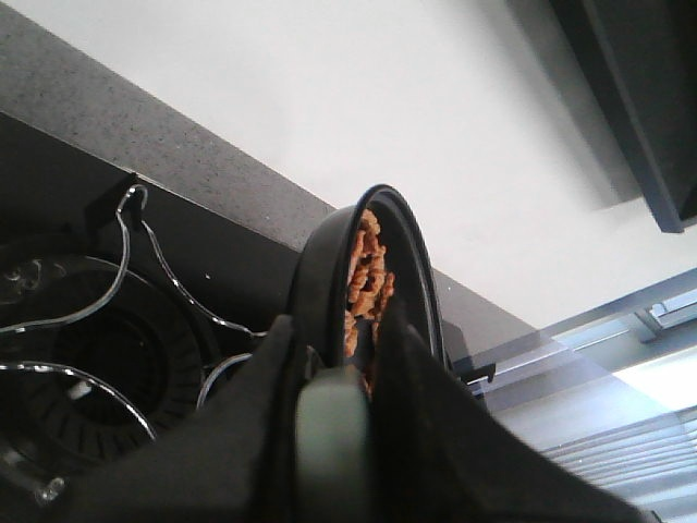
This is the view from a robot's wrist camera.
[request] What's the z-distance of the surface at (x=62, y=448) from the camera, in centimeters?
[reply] About 24.9 centimeters.
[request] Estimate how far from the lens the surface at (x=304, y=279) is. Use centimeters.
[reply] About 16.4 centimeters.
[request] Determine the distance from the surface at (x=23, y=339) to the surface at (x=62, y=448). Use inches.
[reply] About 2.2 inches.
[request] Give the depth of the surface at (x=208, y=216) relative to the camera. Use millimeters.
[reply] About 471 millimeters.
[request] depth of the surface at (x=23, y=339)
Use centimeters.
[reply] About 26.0 centimeters.
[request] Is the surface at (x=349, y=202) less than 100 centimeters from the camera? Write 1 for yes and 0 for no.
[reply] 1
